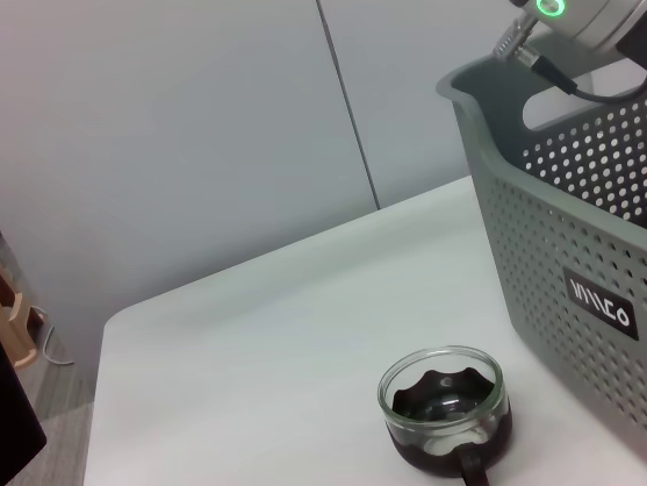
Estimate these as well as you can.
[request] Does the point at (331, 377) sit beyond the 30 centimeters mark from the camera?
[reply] Yes
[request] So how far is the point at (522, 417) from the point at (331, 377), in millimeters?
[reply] 151 millimeters
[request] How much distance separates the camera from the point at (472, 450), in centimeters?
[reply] 38.7 centimeters
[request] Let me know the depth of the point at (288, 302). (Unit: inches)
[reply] 25.9 inches
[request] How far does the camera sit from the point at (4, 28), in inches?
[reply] 26.0 inches
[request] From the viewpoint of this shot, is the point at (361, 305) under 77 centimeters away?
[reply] Yes
